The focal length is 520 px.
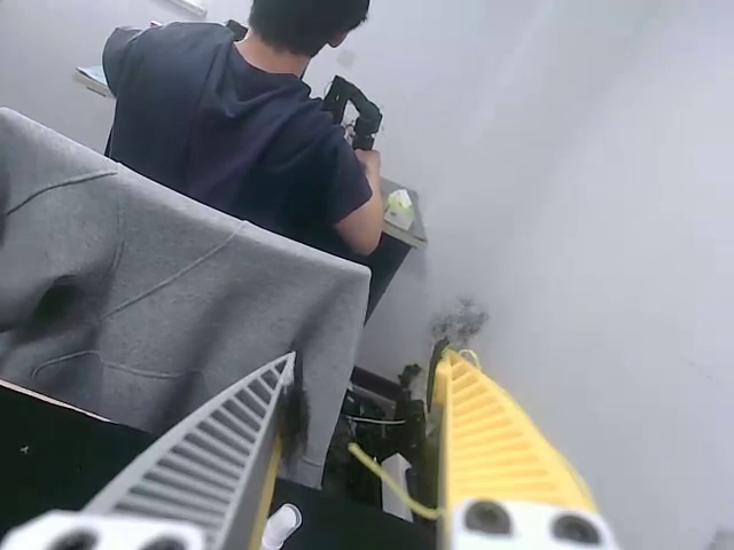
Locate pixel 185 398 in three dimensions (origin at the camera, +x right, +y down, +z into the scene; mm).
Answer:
(-240, 183, 739)

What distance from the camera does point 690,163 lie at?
114.4 cm

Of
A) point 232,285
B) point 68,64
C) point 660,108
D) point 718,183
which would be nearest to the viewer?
point 232,285

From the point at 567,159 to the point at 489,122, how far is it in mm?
705

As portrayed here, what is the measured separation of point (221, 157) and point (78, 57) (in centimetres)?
177.7

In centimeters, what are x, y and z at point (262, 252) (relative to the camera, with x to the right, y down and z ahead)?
(-11.9, -2.2, 67.0)

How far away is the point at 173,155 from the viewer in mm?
983

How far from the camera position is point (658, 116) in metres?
1.328

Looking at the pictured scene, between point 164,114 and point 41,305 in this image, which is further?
point 164,114

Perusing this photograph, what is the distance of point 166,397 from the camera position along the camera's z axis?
2.395 ft

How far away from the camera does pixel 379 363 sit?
231.0 cm

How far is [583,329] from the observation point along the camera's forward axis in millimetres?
1248

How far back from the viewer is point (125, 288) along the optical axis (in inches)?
27.41

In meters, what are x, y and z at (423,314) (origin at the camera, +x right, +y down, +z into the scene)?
(0.296, 0.192, 2.197)

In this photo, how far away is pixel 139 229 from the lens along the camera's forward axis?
0.657m

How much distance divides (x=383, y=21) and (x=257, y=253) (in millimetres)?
1828

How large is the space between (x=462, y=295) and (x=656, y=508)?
1182mm

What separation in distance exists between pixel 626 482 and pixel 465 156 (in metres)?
1.673

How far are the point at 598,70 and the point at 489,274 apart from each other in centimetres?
76.4

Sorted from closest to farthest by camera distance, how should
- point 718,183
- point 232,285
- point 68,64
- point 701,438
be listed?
point 232,285, point 701,438, point 718,183, point 68,64

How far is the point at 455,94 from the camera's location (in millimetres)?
2236

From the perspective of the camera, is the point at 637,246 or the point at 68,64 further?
the point at 68,64

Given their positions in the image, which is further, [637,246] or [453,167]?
[453,167]
